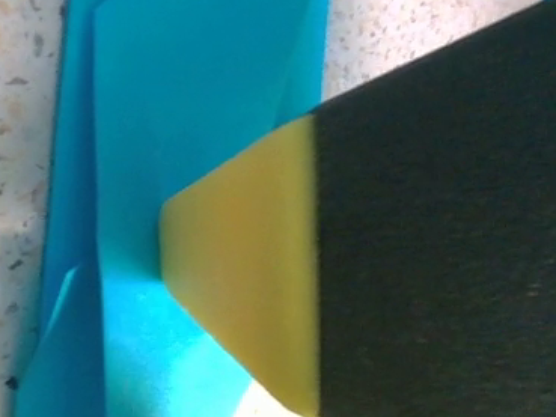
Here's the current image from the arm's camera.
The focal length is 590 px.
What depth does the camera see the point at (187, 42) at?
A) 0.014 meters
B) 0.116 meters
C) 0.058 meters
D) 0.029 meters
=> B)
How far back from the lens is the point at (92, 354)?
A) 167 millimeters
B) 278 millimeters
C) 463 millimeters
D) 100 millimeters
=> D)
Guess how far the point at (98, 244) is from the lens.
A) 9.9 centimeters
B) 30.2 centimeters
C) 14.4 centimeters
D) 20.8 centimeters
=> A)
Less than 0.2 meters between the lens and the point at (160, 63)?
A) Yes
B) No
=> A)
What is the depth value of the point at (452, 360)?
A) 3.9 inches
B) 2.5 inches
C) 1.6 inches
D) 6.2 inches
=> B)
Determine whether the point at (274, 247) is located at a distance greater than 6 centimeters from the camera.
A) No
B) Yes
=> B)
